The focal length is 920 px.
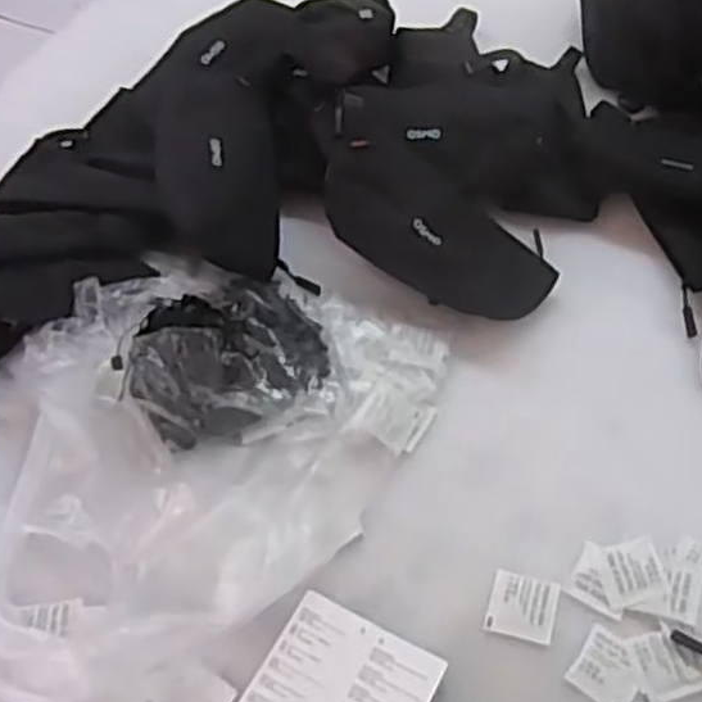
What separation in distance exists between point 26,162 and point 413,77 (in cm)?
34.6

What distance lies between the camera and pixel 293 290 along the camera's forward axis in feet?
2.412

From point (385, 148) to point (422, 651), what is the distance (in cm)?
37.1

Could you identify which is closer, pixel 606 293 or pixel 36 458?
pixel 36 458

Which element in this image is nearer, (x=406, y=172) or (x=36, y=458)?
(x=36, y=458)

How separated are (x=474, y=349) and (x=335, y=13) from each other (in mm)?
309

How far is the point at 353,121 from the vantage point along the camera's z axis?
0.708 m

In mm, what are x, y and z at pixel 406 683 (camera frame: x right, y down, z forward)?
(35, 194, 561)

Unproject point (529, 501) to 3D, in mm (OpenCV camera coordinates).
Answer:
(126, 103, 640)

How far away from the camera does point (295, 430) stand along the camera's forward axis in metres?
0.670

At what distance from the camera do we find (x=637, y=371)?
679mm

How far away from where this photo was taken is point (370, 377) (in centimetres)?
68.3

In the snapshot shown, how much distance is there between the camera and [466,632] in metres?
0.587

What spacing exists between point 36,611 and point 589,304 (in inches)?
17.48

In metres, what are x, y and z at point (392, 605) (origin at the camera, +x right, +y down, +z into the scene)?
(0.029, 0.159, 0.598)

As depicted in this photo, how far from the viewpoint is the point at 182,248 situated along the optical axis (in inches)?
30.74

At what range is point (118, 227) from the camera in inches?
29.34

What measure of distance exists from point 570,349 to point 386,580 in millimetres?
226

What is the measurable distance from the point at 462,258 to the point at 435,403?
118mm

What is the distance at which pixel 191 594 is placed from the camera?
564 millimetres
